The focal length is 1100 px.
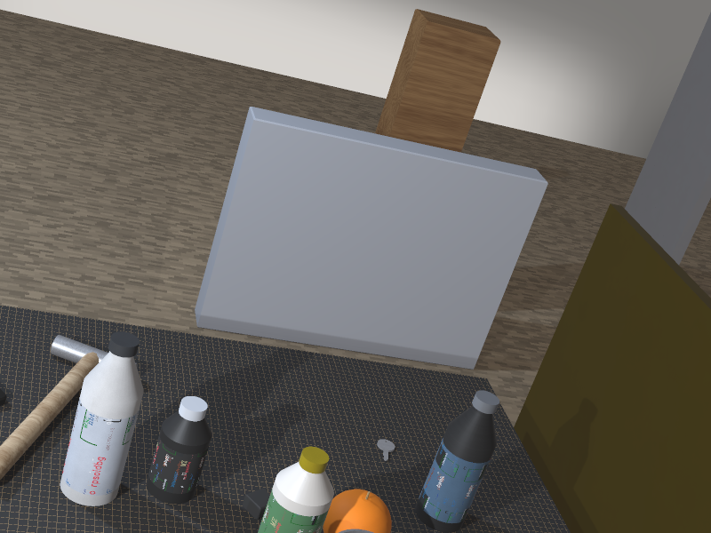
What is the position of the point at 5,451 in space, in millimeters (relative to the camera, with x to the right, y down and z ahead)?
(-383, 203, 1206)

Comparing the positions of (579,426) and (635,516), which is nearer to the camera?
(635,516)

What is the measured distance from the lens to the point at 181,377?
148.6 centimetres

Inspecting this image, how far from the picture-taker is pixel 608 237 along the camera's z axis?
1637 millimetres

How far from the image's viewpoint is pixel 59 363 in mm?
1430

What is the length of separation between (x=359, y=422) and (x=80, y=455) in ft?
1.483

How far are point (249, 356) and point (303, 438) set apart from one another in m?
0.192

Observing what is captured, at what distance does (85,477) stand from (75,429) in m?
0.054

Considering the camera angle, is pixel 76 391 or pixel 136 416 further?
pixel 76 391

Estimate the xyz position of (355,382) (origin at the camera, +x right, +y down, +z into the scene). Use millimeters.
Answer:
(1, 170, 1612)

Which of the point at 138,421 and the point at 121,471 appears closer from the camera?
the point at 121,471

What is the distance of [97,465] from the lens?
3.881 feet

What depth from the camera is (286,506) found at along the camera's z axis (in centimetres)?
116.8

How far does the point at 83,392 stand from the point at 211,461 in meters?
0.236

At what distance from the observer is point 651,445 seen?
4.742 feet

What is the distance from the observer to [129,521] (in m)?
1.202

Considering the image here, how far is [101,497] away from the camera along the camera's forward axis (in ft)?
3.958

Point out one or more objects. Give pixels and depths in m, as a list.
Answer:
- hammer [52,400]: 1.314 m
- key [386,447]: 1.477 m
- bottle [104,425]: 1.161 m
